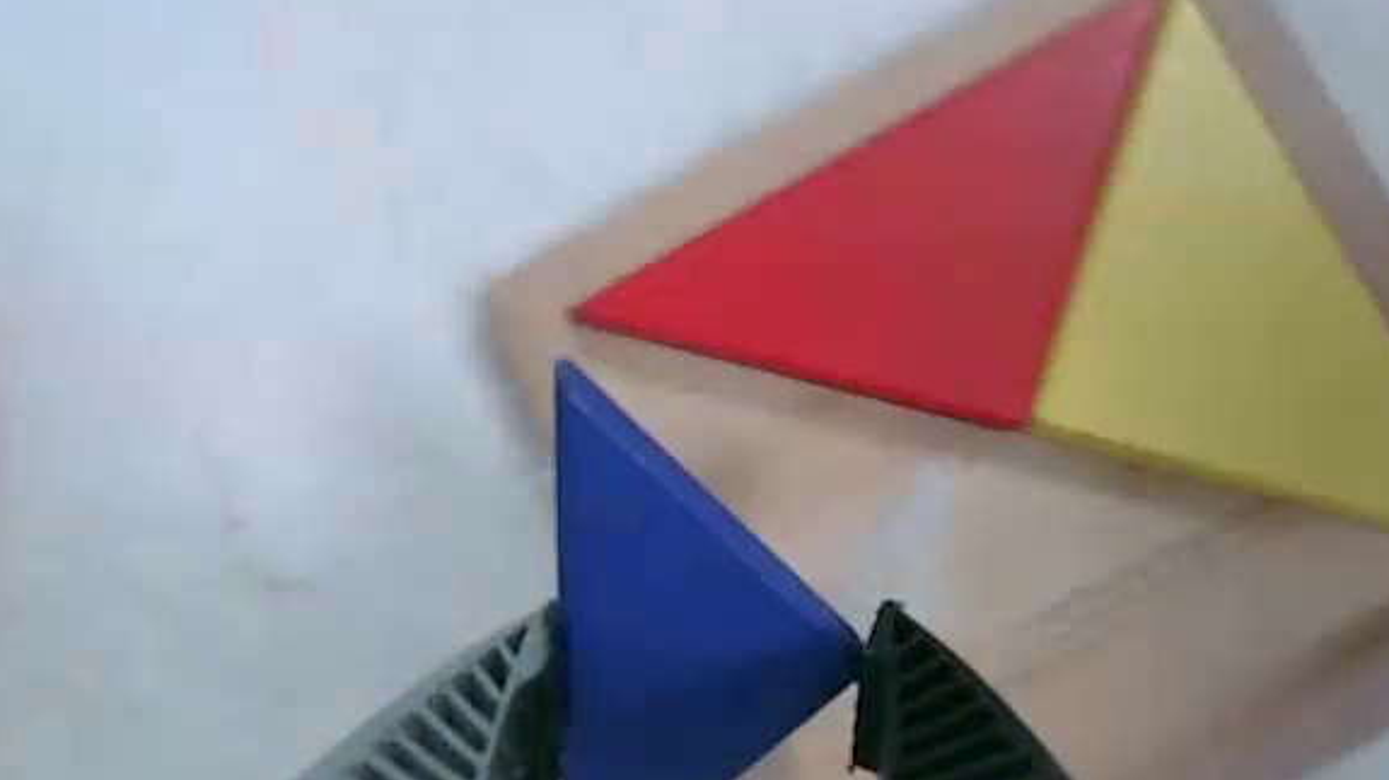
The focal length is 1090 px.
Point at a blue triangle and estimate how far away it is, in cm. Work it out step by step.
Pixel: (670, 629)
Edge pixels: (558, 634), (850, 629)
Span in pixels = sqrt((850 - 558)^2 + (634 - 629)^2) = 292 px
Actual span: about 3.2 cm
Distance = focal length * actual span / span in pixels = 1090 * 3.2 / 292 = 11.9 cm
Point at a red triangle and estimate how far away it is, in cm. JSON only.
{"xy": [911, 240], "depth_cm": 16.5}
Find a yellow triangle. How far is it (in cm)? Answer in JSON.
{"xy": [1213, 322], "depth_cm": 16.0}
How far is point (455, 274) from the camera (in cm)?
17.7
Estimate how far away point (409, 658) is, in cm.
17.3
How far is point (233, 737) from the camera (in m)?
0.17
